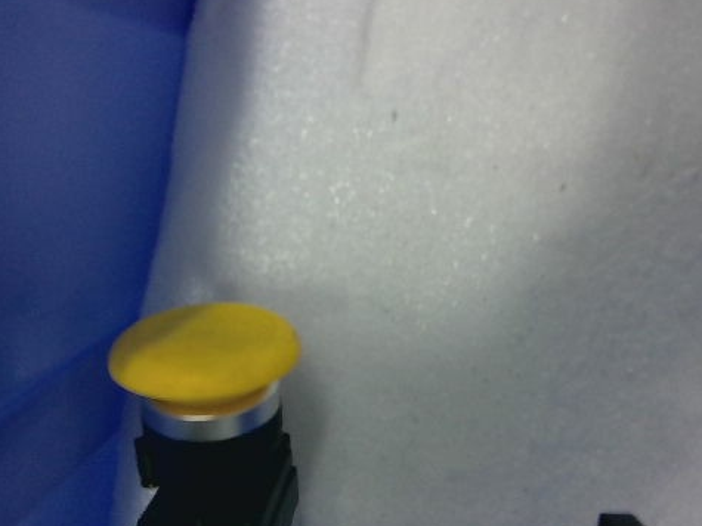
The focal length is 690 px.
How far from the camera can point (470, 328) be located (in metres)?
0.162

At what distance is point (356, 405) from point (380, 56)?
3.23 inches

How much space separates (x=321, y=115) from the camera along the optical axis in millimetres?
156

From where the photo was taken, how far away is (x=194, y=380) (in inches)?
5.09

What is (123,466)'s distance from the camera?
18.4 cm

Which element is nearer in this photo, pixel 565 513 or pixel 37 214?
pixel 37 214

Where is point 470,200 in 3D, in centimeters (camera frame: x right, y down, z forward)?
(2.7, -1.4, 15.6)

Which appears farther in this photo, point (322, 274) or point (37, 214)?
point (322, 274)

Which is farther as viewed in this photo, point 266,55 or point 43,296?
point 266,55

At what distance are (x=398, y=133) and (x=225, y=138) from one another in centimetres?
4.0

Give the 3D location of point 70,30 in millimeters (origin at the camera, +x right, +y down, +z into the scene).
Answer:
(-47, -39, 114)

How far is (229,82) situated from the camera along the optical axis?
0.158m

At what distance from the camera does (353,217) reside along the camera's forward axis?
16.0cm

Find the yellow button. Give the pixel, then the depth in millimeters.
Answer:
(204, 353), 135 millimeters

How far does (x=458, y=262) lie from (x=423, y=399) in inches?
1.37

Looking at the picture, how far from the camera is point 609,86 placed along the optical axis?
5.88 inches

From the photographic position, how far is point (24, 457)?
13.6cm

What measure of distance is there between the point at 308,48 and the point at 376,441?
0.095m
